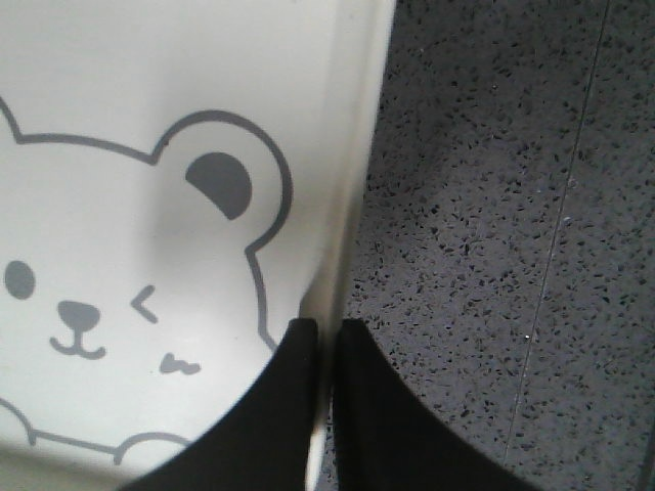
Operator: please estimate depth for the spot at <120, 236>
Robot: 136 millimeters
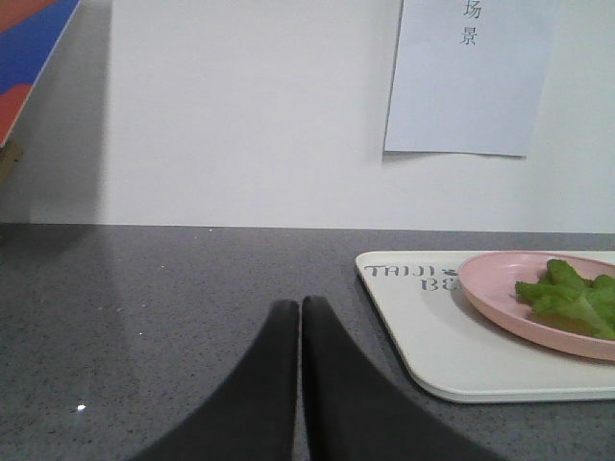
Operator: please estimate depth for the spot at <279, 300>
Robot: 458 millimeters
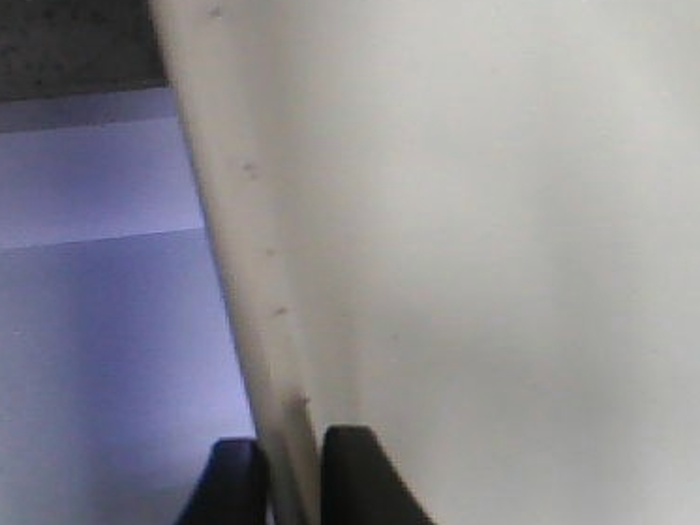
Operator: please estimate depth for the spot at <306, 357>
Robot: 135 millimeters
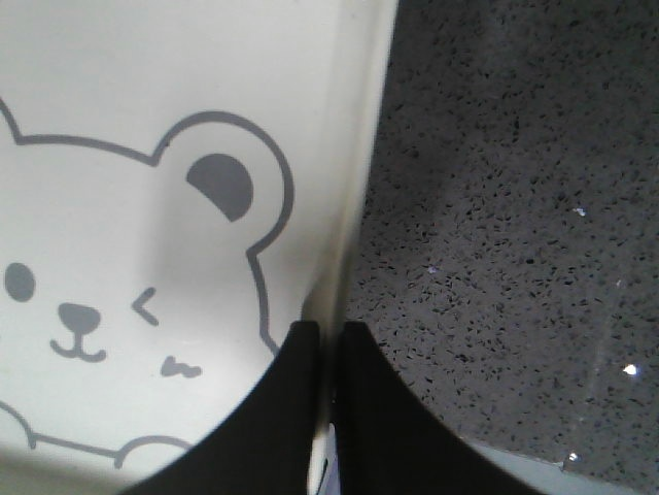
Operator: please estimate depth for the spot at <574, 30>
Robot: 204 millimeters
